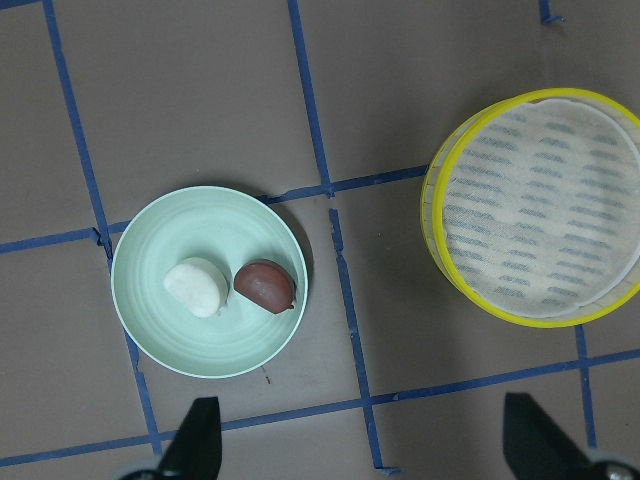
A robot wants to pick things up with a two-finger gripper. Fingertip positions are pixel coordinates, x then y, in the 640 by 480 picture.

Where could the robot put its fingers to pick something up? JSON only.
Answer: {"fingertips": [[176, 303], [228, 259]]}

